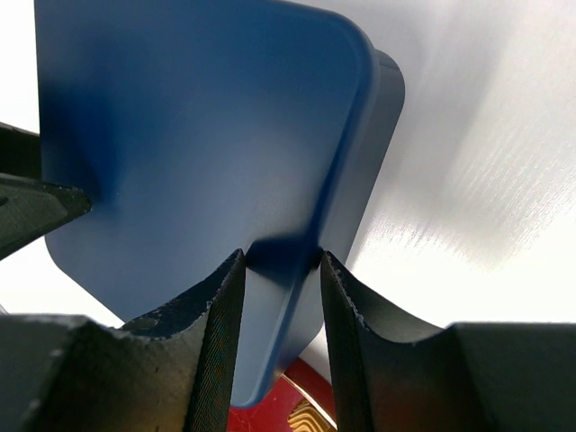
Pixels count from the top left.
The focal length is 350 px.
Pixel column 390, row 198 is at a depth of 17.8 centimetres.
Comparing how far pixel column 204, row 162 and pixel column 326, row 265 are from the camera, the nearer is pixel column 326, row 265.
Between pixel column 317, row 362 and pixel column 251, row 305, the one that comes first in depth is pixel column 251, row 305.
